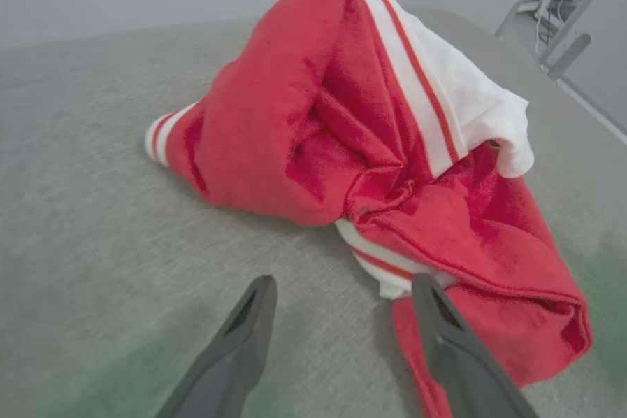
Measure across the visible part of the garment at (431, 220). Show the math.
Physical size ≈ 20.8 cm
Opposite edges: (249, 41), (573, 360)
Size in pixels = √((573 - 249)² + (360 - 41)²) = 455 px
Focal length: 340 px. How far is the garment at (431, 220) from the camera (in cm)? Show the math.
Distance from the camera = focal length · physical size / size in pixels = 340 · 20.8 / 455 = 15.5 cm
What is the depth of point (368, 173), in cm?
16.3
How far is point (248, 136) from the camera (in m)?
0.141
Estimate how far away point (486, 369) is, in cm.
7.2
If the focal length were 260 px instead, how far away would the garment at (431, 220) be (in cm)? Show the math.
Distance from the camera = focal length · physical size / size in pixels = 260 · 20.8 / 455 = 11.9 cm
